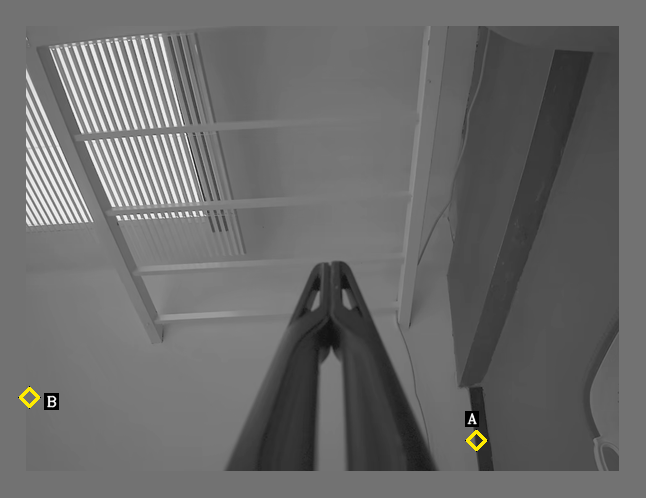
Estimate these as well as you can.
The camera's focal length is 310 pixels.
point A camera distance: 37 in
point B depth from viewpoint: 40 in
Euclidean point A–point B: 60 in
